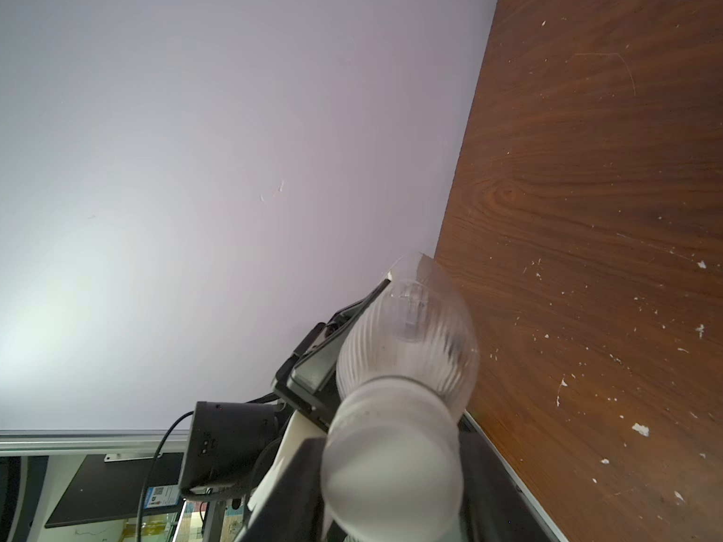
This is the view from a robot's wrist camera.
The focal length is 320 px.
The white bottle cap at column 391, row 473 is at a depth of 8.0 cm.
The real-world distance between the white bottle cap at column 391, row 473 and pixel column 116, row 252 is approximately 65.0 cm.
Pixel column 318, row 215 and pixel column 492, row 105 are 37.3 cm apart.
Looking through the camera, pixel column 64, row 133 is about 51.2 cm away.
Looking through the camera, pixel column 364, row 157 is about 63.4 cm away.
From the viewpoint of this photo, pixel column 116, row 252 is 56.4 cm away.
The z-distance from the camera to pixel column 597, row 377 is 31.1 cm.
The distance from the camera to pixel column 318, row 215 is 63.6 cm.
